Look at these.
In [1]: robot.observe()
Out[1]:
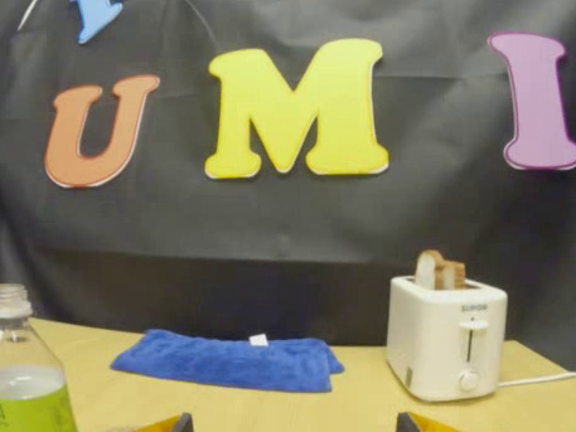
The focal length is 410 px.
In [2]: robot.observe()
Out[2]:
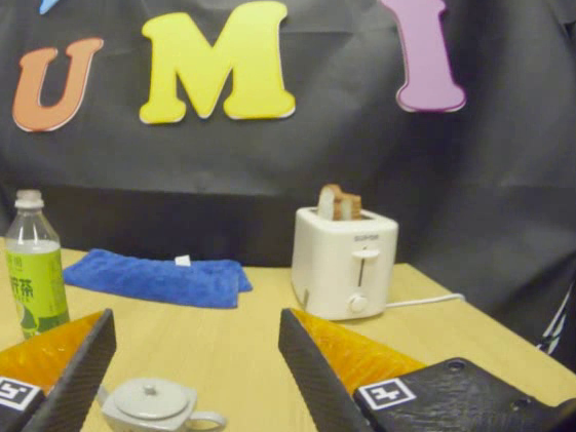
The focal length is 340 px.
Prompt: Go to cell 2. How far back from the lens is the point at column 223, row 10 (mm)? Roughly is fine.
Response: The camera is 613 mm from the point at column 223, row 10.

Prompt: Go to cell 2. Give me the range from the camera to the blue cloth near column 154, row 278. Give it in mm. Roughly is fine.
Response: About 557 mm from the camera.

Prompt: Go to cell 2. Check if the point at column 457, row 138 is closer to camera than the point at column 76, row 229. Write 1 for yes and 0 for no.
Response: 1

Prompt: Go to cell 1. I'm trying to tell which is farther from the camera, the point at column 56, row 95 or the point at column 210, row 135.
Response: Farther: the point at column 56, row 95

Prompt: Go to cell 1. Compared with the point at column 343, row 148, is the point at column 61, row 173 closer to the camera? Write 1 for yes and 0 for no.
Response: 0

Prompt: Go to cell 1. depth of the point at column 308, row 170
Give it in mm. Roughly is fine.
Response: The point at column 308, row 170 sits about 737 mm away.

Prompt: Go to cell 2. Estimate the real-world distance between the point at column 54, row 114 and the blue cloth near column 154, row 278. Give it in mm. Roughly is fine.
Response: About 583 mm, straight-line.

